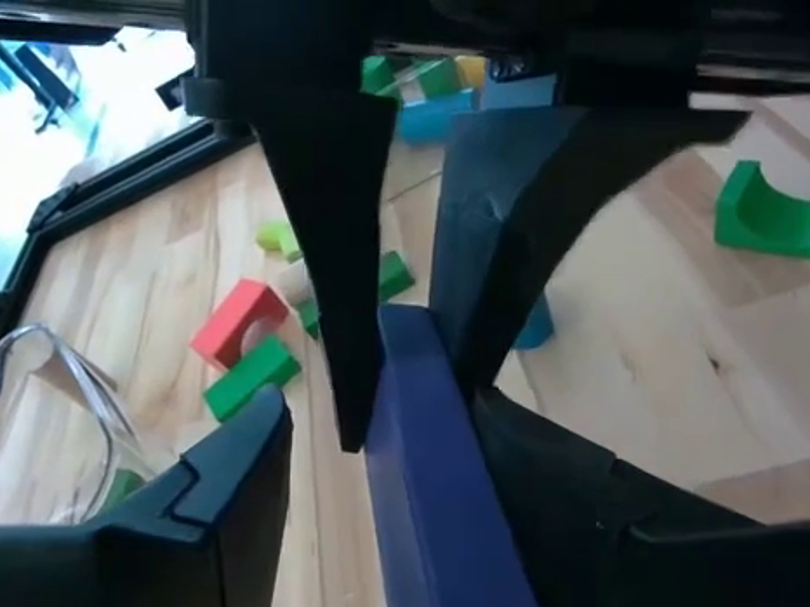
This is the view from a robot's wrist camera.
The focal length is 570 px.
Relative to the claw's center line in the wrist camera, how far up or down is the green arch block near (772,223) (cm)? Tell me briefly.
Around 0.8 cm up, I think.

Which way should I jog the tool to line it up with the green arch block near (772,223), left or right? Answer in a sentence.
Pretty sure it's right.

